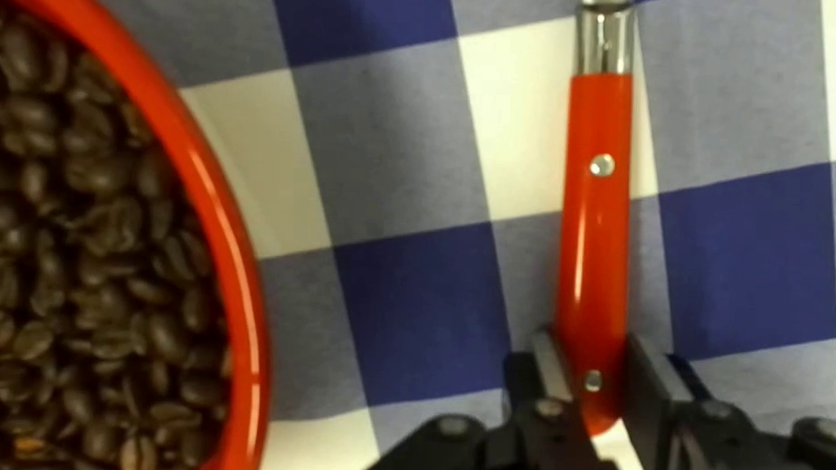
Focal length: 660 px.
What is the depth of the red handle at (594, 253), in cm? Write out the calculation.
Actual size: about 1.6 cm
Edges: (560, 252), (628, 255)
Size in pixels = sqrt((628 - 560)^2 + (255 - 252)^2) = 68 px
Depth = focal length * actual size / size in pixels = 660 * 1.6 / 68 = 15.5 cm
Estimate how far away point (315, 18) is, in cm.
15.5
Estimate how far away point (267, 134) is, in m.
0.161
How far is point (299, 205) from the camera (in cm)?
16.5
